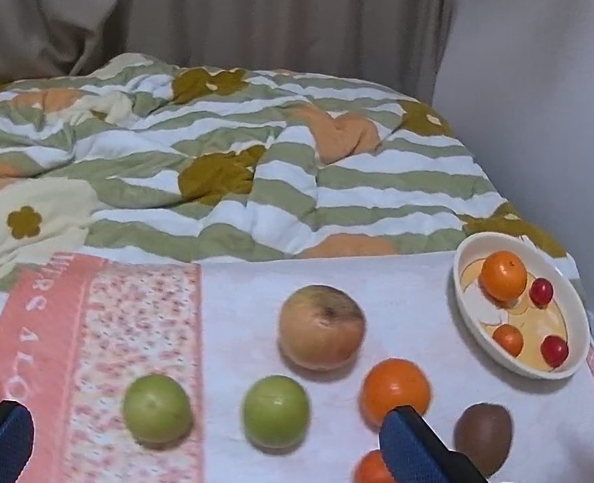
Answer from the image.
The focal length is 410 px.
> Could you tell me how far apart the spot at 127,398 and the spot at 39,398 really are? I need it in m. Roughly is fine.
That's roughly 0.10 m.
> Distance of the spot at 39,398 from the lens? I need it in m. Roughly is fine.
That's 0.27 m.
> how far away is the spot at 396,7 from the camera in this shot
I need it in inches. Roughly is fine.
It's roughly 52 in from the lens.
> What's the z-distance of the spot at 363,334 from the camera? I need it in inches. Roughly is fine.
About 13 in.
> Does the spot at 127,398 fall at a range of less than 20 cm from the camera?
No
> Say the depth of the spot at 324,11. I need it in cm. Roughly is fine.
Approximately 130 cm.
